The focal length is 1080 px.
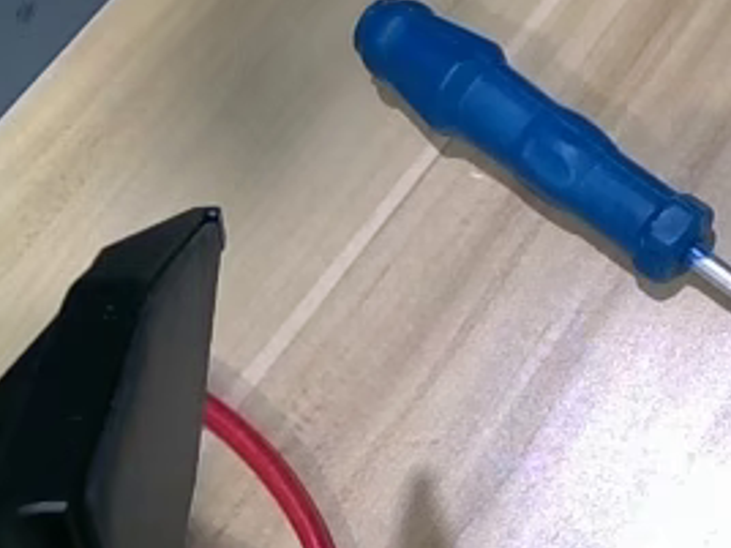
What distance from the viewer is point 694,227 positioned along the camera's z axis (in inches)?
8.23

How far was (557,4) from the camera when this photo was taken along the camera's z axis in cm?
25.6

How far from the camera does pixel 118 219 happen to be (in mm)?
261

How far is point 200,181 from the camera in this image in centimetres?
26.0

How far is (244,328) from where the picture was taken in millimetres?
245
